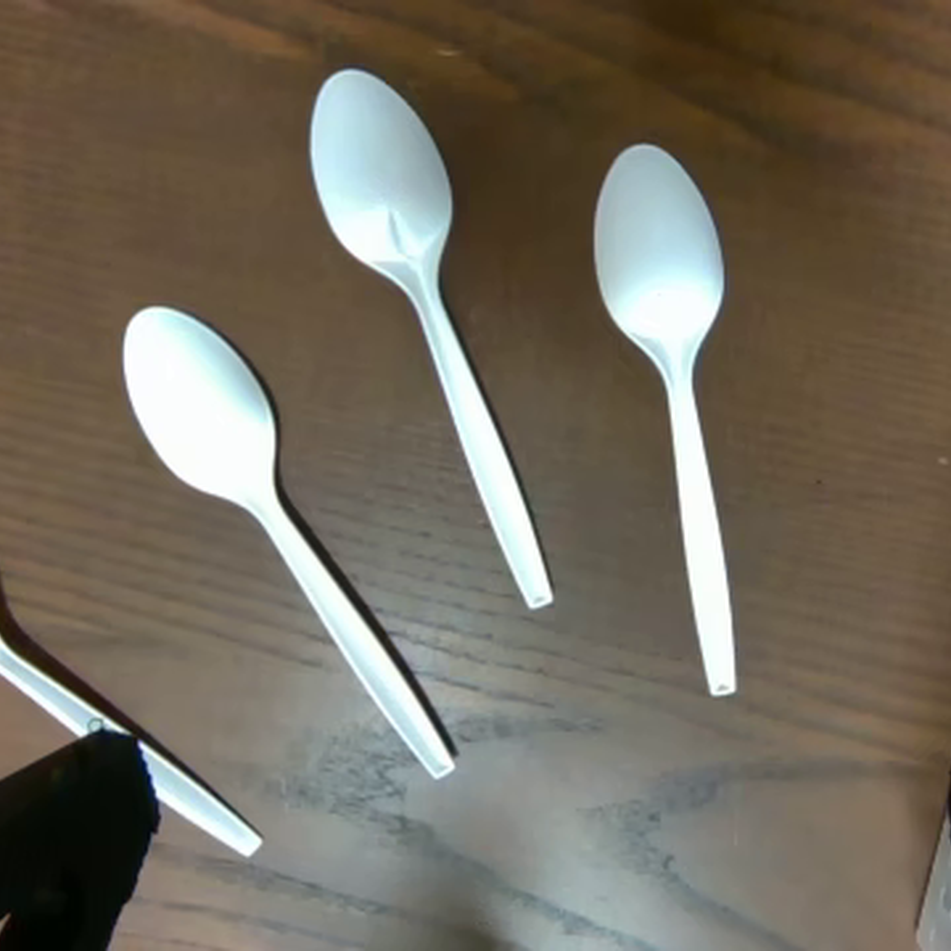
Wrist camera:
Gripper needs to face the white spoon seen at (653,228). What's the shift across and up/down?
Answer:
3.4 centimetres to the right; 2.7 centimetres up.
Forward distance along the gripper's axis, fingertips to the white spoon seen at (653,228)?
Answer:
Roughly 18.8 centimetres.
